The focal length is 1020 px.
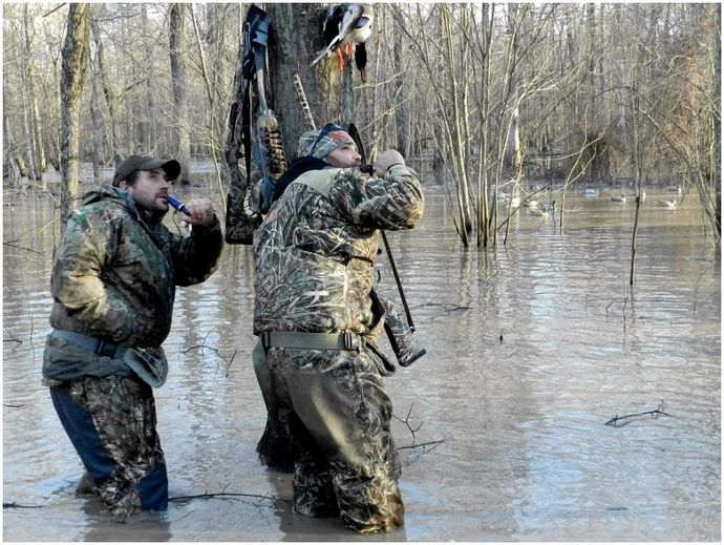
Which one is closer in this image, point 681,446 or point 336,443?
point 336,443

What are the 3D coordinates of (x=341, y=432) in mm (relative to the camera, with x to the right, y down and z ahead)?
(-85, 662, 4238)

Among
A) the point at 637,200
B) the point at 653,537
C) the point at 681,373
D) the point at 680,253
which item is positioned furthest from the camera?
the point at 680,253

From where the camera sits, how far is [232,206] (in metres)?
5.56

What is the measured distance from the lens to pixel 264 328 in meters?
4.36

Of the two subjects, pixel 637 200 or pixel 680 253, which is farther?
pixel 680 253

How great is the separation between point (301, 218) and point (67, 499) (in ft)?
5.97

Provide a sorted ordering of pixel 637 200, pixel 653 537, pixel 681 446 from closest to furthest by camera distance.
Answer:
1. pixel 653 537
2. pixel 681 446
3. pixel 637 200

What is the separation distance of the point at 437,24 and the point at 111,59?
3751cm

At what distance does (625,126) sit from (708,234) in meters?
15.0

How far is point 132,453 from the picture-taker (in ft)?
14.9

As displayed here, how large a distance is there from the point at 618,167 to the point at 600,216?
43.2ft

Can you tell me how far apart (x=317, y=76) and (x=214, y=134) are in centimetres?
1117

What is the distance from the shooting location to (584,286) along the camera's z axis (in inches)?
469

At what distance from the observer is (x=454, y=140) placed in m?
15.6

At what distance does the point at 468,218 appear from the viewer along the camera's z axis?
16.4 m

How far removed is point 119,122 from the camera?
46.4 m

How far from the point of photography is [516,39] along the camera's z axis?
14977 millimetres

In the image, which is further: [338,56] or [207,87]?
[207,87]

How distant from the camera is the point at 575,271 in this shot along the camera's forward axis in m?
13.3

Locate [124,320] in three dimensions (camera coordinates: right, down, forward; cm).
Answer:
(-105, 21, 452)

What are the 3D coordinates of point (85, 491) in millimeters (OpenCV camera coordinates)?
(-1330, 1055, 4910)

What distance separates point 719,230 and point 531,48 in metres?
6.75
